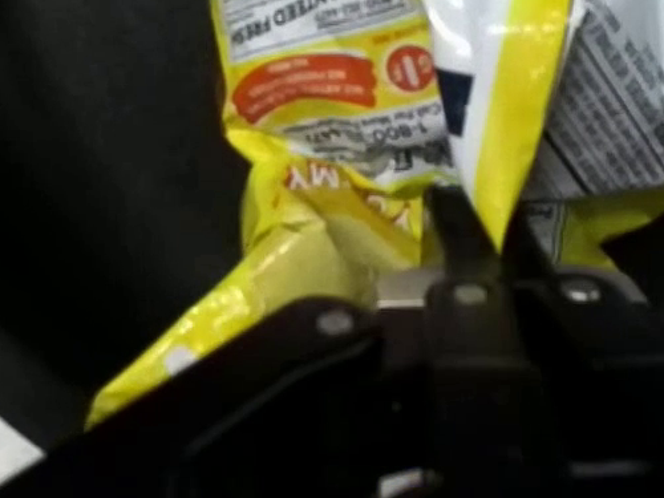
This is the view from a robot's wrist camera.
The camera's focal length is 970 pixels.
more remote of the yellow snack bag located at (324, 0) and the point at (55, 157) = point at (55, 157)
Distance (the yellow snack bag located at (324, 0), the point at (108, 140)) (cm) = 7.0
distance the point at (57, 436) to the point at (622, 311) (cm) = 9.5
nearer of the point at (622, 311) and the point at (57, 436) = point at (622, 311)
